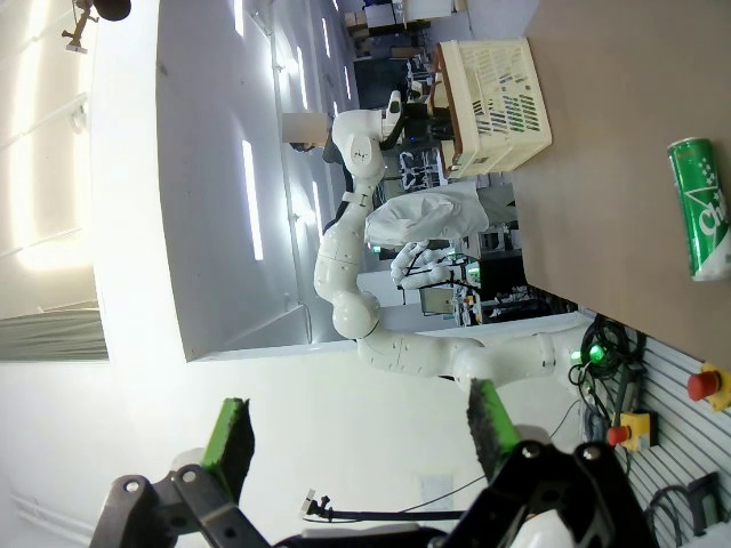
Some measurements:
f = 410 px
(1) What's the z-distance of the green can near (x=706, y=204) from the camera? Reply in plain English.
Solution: Around 28 cm.
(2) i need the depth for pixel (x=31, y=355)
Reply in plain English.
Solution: 244 cm.
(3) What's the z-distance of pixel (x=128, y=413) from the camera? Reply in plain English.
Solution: Close to 216 cm.
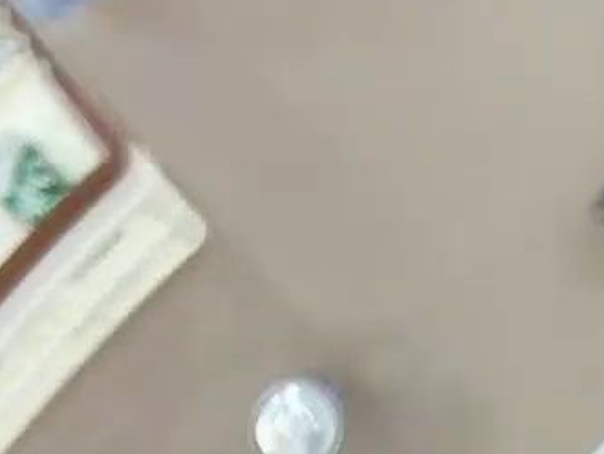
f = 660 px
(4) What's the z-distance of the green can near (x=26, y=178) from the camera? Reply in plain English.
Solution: Around 49 cm.
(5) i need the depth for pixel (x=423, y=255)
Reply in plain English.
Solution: 51 cm.
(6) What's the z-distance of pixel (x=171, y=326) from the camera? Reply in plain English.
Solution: Close to 51 cm.
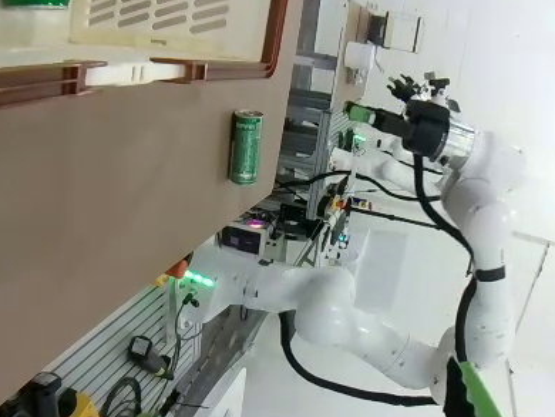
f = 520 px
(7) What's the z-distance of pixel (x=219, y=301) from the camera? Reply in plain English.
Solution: Around 115 cm.
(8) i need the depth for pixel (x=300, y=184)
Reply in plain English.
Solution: 294 cm.
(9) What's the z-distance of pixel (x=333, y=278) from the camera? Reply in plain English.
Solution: Close to 106 cm.
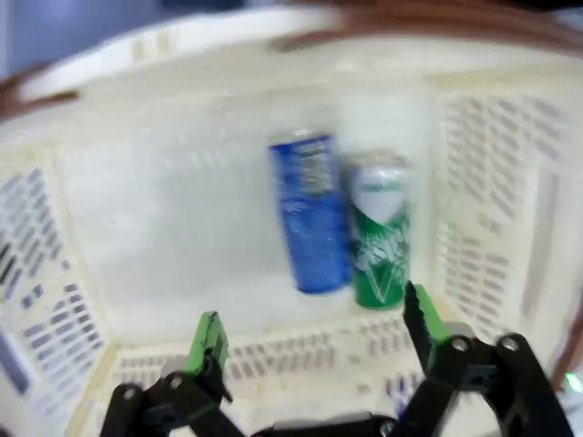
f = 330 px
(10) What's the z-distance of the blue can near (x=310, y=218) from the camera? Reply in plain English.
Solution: Around 25 cm.
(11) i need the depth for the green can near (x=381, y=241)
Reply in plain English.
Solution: 26 cm.
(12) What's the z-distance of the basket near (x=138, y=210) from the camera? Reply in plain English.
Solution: Close to 28 cm.
